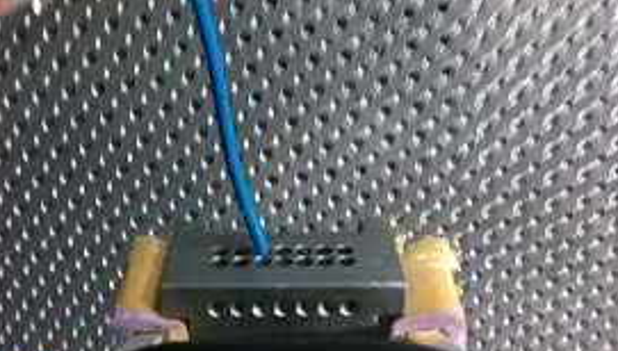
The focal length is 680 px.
Operator: Please compute the straight-line distance between point column 350, row 131 and the black connector seen at column 281, row 274. (in millimetres)
Robot: 333 mm.
Operator: Please compute the straight-line distance between point column 122, row 3 and point column 486, row 279. (in millimetres)
Robot: 306 mm.
Operator: Please compute the straight-line distance between point column 286, row 317 and point column 251, row 311. (in millimetres)
Robot: 6 mm.
Operator: Please compute the straight-line distance between point column 539, row 297 and point column 254, row 19. (in millimetres)
Robot: 277 mm.
Operator: From the camera, how far is the black connector seen at column 281, row 274 in millimetres?
Robot: 114 mm.
Operator: Compute the depth of point column 254, row 19 in camera coordinates. (in millimetres)
Robot: 416 mm.
Operator: Depth to point column 286, row 317, please. (in millimetres)
Robot: 114 mm.
Operator: In terms of depth, which comes first from the camera: point column 539, row 297 or point column 122, row 3?
Robot: Point column 122, row 3.
